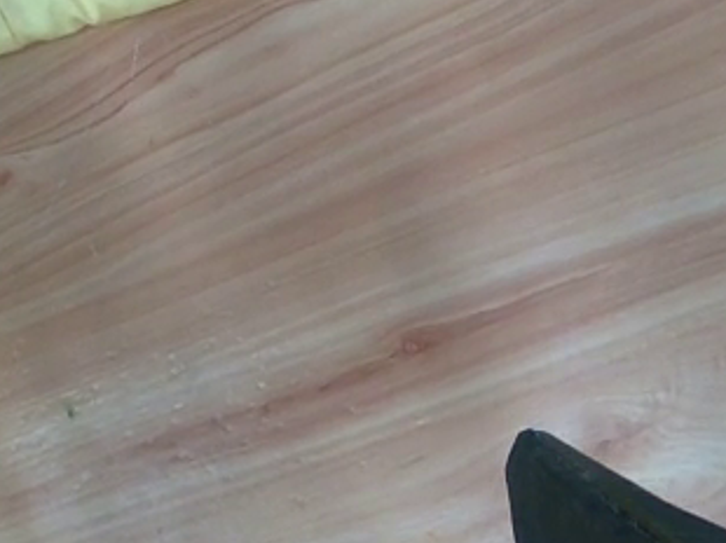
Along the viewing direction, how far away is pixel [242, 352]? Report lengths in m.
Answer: 0.316 metres.
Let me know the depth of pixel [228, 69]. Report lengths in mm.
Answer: 320 millimetres.
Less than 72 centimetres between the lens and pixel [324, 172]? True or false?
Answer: True.
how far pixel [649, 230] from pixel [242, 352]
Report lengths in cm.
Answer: 14.2 centimetres.
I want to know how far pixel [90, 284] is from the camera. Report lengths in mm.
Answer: 320 millimetres.
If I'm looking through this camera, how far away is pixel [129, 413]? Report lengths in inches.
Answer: 12.5 inches.
